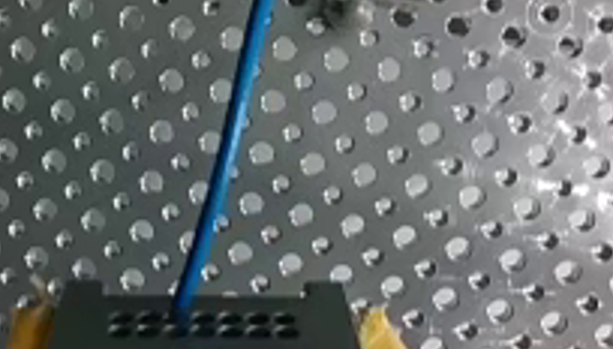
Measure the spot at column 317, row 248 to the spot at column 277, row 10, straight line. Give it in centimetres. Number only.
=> 9.2
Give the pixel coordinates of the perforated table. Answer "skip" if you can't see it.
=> column 602, row 278
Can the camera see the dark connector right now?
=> yes
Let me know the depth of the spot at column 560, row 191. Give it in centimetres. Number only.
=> 35.0
